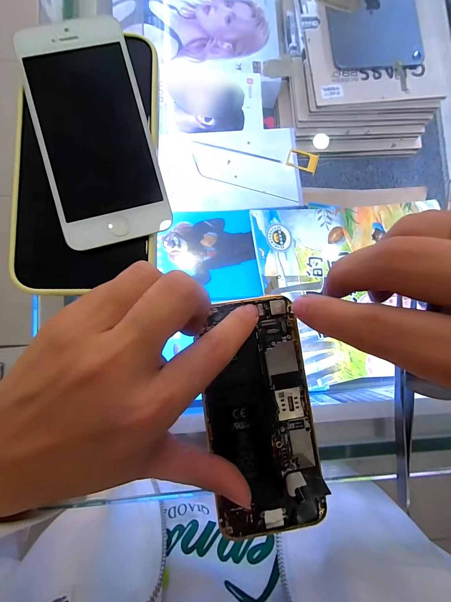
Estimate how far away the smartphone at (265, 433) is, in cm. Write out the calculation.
Opposite edges: (245, 300), (277, 532)
Physical size parallel to the image plane: about 12.9 cm
Size in the image = sqrt((277 - 245)^2 + (532 - 300)^2) = 234 px
Focal length: about 270 px
Depth = focal length * physical size / size in the image = 270 * 12.9 / 234 = 14.9 cm
